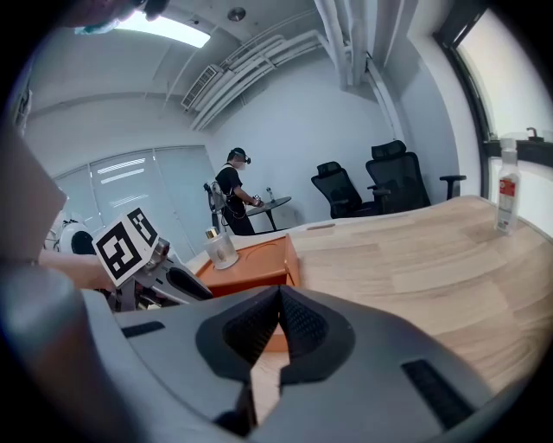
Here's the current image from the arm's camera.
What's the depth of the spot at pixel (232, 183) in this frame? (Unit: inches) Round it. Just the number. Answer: 48
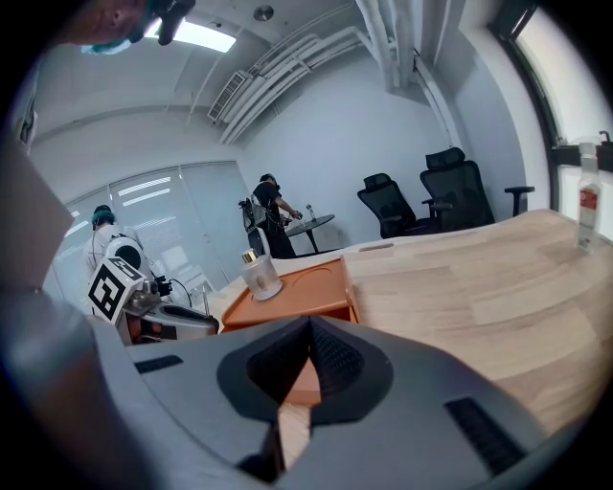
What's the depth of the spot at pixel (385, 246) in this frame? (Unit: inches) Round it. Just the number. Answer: 18
